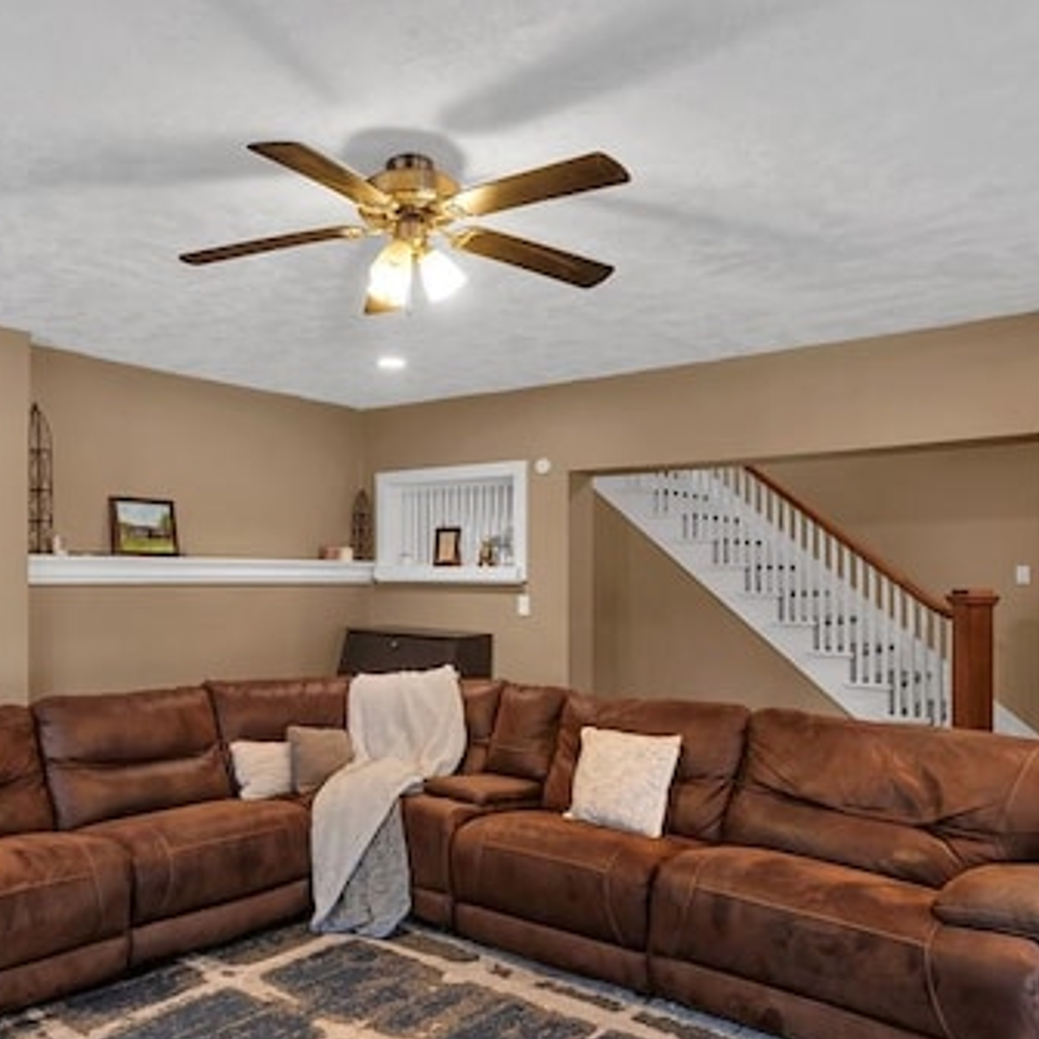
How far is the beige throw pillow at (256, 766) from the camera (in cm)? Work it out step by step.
Endpoints: (231, 770), (291, 770)
Actual size ≈ 26.8 cm
Size in pixels = 291 - 231 = 60 px
Focal length ≈ 980 px
Distance = focal length * actual size / size in pixels = 980 * 26.8 / 60 = 437.7 cm
